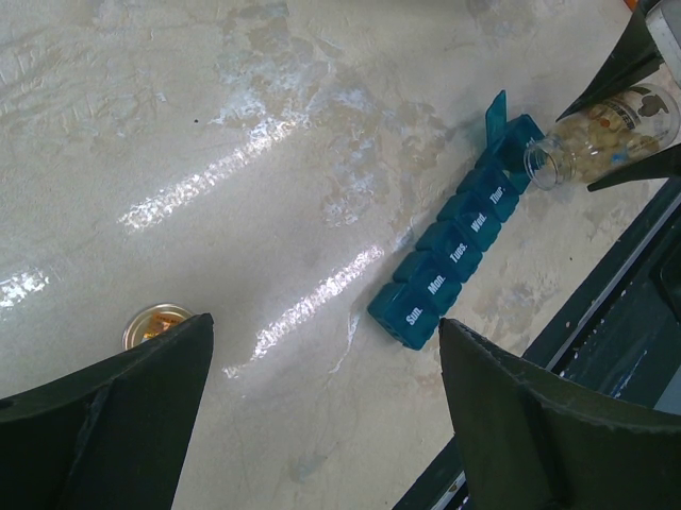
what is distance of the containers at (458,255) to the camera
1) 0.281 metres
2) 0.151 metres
1
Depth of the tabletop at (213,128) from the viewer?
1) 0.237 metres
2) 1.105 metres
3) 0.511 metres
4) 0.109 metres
1
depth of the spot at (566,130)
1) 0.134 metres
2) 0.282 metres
2
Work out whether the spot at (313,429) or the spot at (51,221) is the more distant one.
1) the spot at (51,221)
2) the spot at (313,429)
2
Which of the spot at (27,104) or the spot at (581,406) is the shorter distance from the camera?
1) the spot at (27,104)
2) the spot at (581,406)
2
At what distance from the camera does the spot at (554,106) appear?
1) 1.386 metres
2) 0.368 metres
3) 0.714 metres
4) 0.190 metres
2
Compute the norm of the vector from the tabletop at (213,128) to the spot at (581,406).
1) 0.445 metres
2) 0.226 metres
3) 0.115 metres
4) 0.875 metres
2
